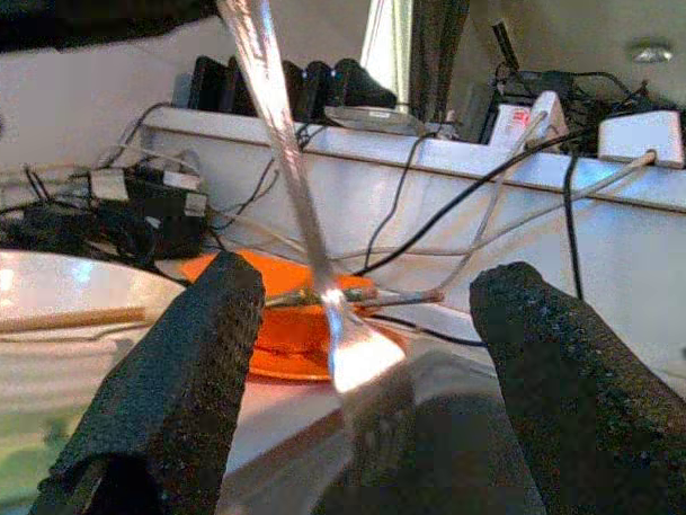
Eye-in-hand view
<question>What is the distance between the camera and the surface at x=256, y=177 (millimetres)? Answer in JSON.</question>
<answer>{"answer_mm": 699}</answer>
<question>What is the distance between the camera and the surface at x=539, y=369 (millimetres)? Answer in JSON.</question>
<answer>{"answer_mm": 77}</answer>
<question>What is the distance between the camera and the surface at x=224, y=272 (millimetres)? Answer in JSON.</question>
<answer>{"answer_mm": 94}</answer>
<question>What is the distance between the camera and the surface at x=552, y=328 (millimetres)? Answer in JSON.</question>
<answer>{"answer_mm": 76}</answer>
